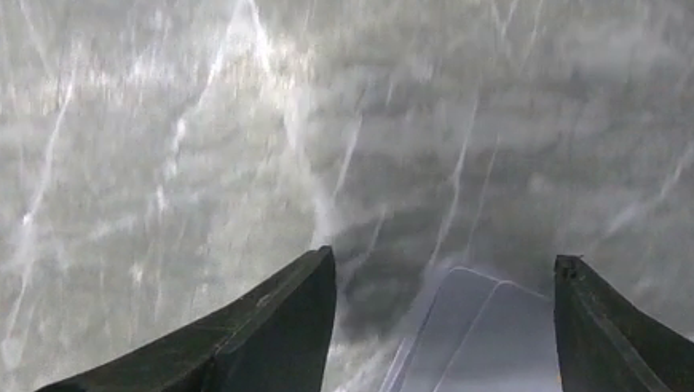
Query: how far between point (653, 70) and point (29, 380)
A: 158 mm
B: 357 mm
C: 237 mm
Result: A: 158 mm
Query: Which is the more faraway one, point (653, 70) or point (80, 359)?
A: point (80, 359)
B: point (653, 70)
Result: A: point (80, 359)
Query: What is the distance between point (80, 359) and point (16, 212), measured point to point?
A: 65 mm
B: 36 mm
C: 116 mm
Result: B: 36 mm
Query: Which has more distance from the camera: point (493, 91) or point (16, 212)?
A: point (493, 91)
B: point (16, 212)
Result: B: point (16, 212)
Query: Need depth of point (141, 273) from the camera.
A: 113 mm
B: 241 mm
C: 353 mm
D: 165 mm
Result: D: 165 mm
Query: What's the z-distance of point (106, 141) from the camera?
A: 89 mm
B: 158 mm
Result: B: 158 mm
